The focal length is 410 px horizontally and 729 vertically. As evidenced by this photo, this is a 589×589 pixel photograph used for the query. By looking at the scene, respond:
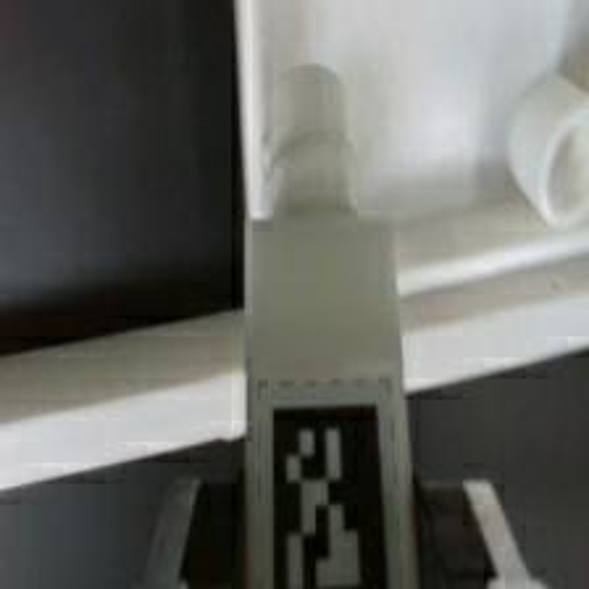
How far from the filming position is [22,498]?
22.3 centimetres

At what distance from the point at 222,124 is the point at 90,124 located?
0.177ft

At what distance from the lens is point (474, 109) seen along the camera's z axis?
19.3cm

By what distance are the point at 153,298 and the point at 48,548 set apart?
0.369 feet

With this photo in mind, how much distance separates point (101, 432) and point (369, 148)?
140mm

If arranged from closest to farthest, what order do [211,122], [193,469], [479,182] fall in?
[211,122]
[479,182]
[193,469]

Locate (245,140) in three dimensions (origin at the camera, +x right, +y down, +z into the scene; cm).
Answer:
(-2.0, -3.1, 15.5)

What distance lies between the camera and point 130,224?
18.9 cm

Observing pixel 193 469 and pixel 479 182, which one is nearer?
pixel 479 182

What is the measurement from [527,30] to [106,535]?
0.860 feet

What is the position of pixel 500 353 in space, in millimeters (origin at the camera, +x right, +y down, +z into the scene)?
(99, 18, 204)

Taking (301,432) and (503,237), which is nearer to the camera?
(301,432)

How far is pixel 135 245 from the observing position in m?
0.193

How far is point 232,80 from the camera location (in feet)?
0.579

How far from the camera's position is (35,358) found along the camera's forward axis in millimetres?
196

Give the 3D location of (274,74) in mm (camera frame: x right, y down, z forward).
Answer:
(-10, -51, 176)

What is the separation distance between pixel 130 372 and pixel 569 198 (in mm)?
201

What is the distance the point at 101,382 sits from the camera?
0.189 m

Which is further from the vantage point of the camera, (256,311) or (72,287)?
(72,287)

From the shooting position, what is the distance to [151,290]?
20.0 centimetres

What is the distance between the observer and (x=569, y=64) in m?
0.194

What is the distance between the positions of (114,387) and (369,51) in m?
0.140

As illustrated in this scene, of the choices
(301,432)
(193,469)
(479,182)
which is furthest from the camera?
(193,469)
